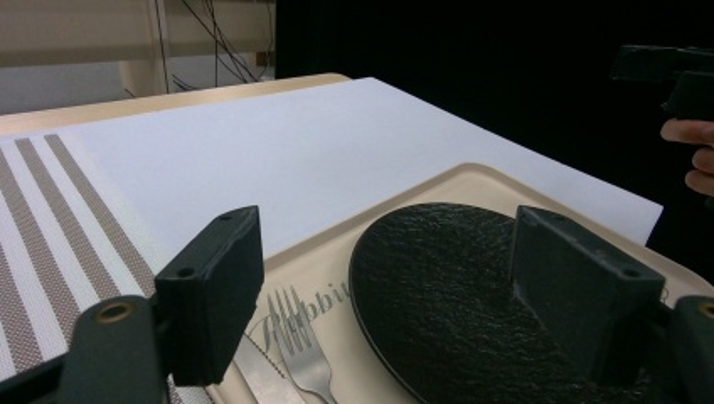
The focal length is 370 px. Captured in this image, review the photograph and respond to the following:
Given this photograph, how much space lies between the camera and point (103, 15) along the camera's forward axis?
2.687 feet

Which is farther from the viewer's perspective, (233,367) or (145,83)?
(145,83)

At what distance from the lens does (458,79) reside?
40.61 inches

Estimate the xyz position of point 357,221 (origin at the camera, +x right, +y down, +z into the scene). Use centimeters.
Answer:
(0.1, 1.7, 33.3)

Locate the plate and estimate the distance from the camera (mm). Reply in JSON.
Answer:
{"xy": [455, 285], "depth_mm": 281}

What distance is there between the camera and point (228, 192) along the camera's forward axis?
1.137 ft

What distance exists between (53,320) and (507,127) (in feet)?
3.20

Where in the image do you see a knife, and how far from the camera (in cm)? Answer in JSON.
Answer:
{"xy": [256, 374], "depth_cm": 20.8}

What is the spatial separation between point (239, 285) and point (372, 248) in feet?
0.68

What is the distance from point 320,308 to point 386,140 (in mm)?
297

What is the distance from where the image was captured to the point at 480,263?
11.99 inches

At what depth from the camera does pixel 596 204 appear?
1.451 feet

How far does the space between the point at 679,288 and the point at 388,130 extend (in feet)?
1.20

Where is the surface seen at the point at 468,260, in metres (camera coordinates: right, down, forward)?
(0.093, 0.048, 0.304)

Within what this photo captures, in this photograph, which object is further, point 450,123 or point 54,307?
point 450,123

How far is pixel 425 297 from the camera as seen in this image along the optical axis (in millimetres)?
265

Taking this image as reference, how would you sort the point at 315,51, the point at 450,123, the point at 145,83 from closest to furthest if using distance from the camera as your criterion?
the point at 450,123 < the point at 145,83 < the point at 315,51

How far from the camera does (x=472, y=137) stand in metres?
0.55

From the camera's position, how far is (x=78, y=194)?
0.31 meters
